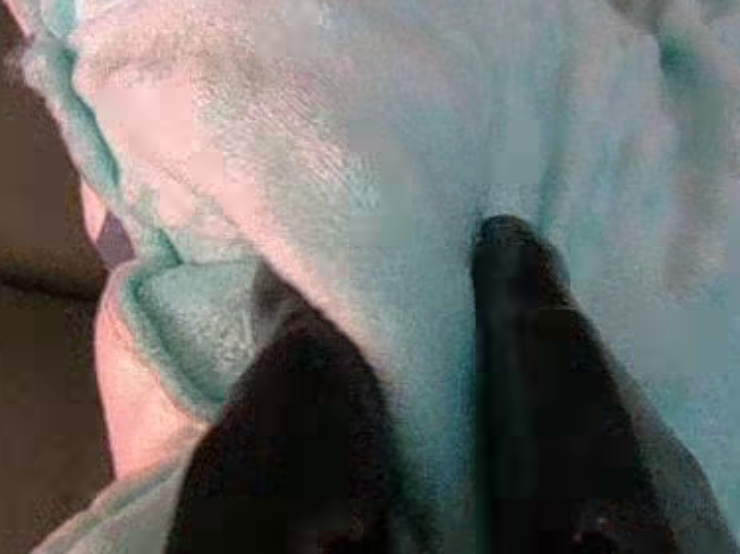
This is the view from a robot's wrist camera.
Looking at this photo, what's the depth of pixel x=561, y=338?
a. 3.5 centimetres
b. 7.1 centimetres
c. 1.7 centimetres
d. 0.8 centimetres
b

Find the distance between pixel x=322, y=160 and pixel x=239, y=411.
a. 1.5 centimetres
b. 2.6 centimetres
b

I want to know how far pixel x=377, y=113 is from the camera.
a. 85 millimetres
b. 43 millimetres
a

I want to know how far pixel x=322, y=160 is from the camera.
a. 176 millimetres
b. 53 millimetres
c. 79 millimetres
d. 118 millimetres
c

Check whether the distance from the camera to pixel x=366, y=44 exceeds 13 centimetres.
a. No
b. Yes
a

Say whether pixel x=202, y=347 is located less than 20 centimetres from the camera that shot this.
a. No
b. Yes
b

